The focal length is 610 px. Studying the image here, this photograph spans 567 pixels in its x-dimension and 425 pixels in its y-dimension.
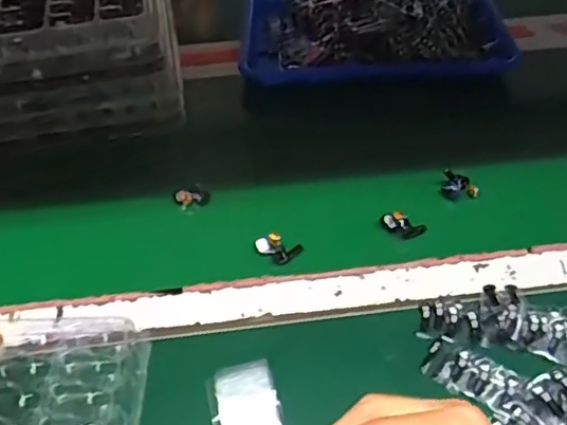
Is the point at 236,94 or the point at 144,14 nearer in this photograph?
the point at 144,14

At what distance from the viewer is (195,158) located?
0.781 meters

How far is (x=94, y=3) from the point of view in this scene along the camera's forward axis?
0.614 meters

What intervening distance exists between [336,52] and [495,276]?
33.2 centimetres

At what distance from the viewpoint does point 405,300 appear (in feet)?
1.695

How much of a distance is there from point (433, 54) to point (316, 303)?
33.3 centimetres

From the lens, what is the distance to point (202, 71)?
28.53 inches

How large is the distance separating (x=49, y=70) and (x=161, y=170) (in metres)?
0.197

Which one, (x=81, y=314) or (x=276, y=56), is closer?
(x=81, y=314)

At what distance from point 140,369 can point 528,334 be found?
0.302 m

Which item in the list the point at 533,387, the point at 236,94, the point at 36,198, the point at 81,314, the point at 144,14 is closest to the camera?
the point at 533,387

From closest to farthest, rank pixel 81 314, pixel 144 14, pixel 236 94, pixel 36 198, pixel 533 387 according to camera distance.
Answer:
pixel 533 387 → pixel 81 314 → pixel 144 14 → pixel 236 94 → pixel 36 198

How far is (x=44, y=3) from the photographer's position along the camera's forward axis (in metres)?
0.624

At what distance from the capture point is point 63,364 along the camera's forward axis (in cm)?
48.1

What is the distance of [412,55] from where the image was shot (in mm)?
689

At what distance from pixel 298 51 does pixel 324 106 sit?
0.077 metres

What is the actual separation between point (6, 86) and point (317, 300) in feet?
1.234

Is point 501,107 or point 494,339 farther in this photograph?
point 501,107

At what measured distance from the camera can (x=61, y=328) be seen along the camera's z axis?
1.670ft

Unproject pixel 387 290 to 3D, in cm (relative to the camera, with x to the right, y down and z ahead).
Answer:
(8.9, 6.5, 52.5)

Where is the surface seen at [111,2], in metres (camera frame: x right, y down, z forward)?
(-0.176, -0.215, 0.617)

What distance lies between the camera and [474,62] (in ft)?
2.257

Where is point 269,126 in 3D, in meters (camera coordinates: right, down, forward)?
(-0.017, -0.109, 0.757)
